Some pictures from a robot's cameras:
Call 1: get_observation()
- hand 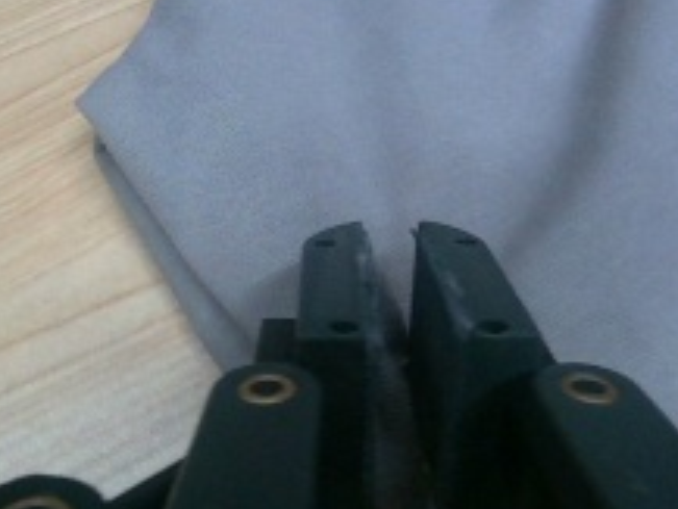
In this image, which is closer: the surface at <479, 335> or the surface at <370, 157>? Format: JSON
{"value": "surface at <479, 335>"}
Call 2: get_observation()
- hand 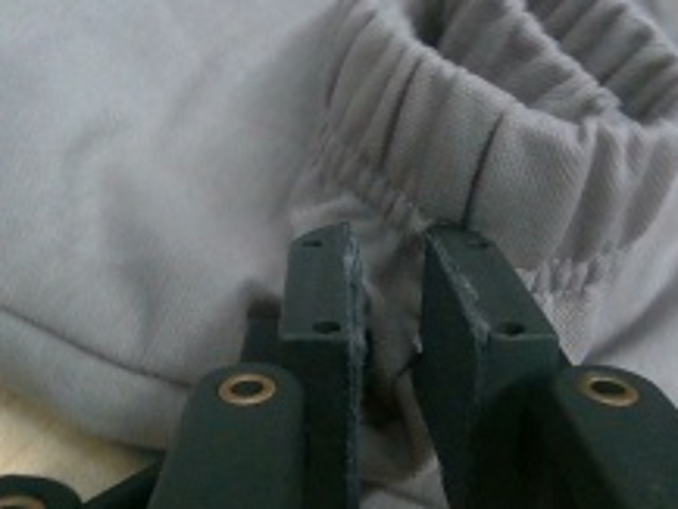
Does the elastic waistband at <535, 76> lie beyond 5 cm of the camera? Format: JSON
{"value": true}
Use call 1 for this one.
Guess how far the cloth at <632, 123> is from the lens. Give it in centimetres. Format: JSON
{"value_cm": 12.1}
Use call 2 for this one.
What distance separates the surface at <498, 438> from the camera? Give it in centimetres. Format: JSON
{"value_cm": 7.7}
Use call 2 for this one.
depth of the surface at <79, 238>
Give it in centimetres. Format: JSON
{"value_cm": 11.3}
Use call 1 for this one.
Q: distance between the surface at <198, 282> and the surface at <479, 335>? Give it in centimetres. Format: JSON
{"value_cm": 5.1}
